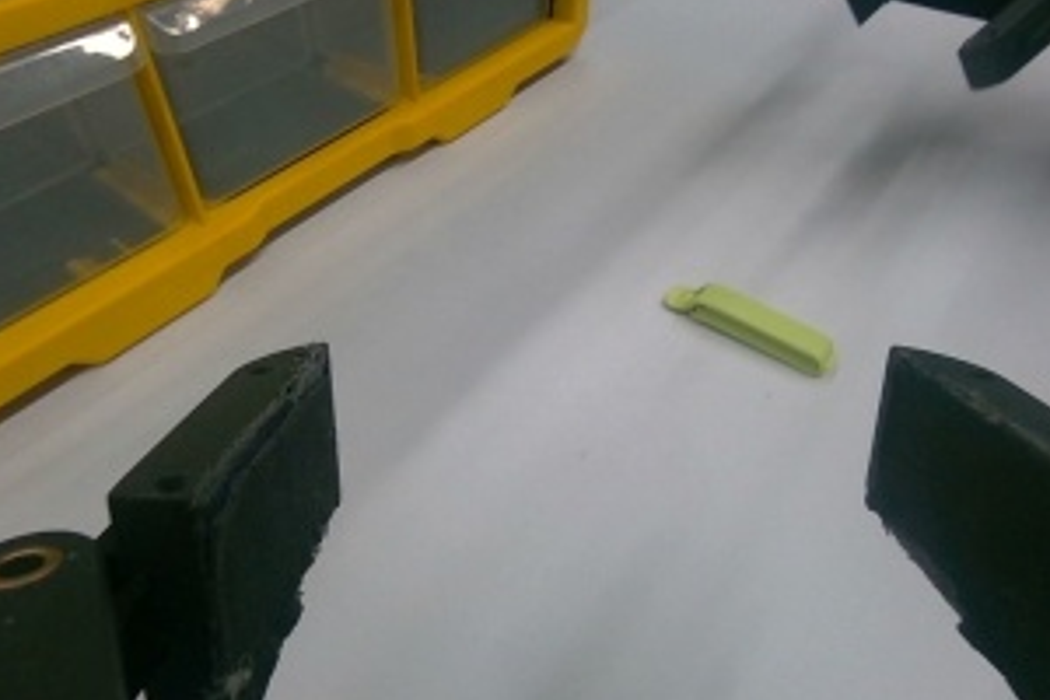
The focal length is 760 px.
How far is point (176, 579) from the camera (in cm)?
6.6
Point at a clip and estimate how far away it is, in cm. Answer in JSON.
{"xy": [750, 327], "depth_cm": 28.6}
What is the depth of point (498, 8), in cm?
39.1
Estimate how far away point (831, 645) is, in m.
0.214
